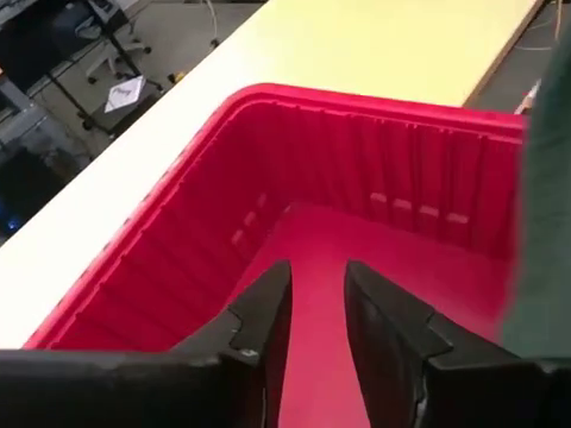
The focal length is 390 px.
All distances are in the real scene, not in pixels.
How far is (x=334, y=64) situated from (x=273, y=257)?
460mm

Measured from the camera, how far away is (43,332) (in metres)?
0.315

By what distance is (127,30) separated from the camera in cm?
415.7

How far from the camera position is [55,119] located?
2646 millimetres

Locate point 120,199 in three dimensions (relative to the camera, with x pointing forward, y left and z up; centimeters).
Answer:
(77.2, 33.4, 3.0)

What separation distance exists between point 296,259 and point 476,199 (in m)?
0.235

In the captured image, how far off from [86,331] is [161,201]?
137mm

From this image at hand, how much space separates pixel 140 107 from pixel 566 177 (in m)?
3.043

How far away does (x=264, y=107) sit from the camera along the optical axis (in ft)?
1.446

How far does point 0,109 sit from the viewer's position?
7.820 ft

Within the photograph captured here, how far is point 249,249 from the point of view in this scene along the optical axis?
0.526 meters

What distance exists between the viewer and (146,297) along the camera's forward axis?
39.4 cm

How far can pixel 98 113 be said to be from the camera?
3023 mm

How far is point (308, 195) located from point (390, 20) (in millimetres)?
498

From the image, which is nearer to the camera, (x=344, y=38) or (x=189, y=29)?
(x=344, y=38)

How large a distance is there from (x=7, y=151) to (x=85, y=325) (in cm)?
248.4

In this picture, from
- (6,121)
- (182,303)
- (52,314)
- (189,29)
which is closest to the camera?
(52,314)

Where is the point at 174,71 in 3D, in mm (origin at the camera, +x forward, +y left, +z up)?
(3117, 906, 1157)

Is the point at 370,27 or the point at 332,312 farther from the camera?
the point at 370,27

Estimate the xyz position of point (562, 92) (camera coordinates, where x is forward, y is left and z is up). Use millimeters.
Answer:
(224, -159, 70)

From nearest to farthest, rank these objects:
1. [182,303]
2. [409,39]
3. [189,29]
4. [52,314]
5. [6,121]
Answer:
[52,314], [182,303], [409,39], [6,121], [189,29]

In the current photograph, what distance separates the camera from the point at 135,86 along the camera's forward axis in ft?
10.018

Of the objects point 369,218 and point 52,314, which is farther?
point 369,218
